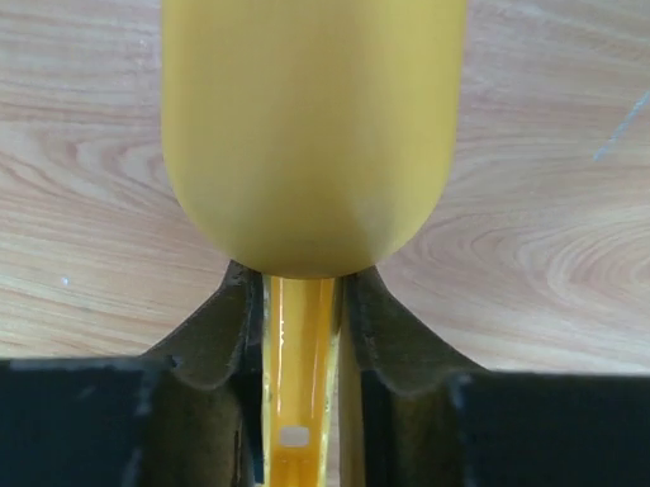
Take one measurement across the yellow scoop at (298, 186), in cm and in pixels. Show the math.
Actual size ≈ 5.3 cm
Endpoints: (174, 186), (442, 186)
Size in pixels = 442 − 174 = 268 px
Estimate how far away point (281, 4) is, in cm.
8.6
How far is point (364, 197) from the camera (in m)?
0.098
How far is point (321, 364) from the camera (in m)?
0.119
